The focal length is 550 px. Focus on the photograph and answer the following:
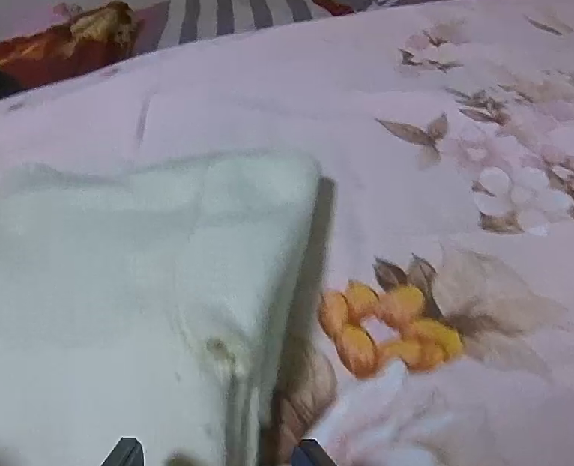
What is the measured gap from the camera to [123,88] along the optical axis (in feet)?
1.57

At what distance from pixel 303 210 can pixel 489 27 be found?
32.2 cm

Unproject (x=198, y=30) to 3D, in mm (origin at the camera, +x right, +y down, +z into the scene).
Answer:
(-224, -559, 1445)

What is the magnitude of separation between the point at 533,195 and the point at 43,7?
1.92m

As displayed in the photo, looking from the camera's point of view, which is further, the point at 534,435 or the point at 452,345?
the point at 452,345

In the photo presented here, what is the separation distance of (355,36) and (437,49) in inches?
3.09

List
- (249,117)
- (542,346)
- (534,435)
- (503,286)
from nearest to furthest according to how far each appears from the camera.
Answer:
(534,435) < (542,346) < (503,286) < (249,117)

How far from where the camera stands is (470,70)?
41.1 cm

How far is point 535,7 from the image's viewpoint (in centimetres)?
50.7

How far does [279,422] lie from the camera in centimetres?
20.8

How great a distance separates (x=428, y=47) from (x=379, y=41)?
0.145 feet

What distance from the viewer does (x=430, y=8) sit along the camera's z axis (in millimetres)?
515

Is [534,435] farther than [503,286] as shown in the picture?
No

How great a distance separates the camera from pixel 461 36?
460 millimetres

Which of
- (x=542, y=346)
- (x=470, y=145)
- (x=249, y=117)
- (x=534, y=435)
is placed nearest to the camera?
(x=534, y=435)

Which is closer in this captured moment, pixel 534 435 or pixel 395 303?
pixel 534 435

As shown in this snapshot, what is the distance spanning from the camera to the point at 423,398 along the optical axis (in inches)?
8.22

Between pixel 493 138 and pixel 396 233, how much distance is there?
0.11 m

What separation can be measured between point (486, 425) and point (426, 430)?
2.4cm

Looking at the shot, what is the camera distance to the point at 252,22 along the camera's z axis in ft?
4.63

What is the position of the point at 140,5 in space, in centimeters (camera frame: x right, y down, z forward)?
(-48.2, -80.9, 179.3)

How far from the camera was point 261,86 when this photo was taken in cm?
43.3

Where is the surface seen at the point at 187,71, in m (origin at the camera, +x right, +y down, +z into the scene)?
(-0.084, -0.145, 0.479)
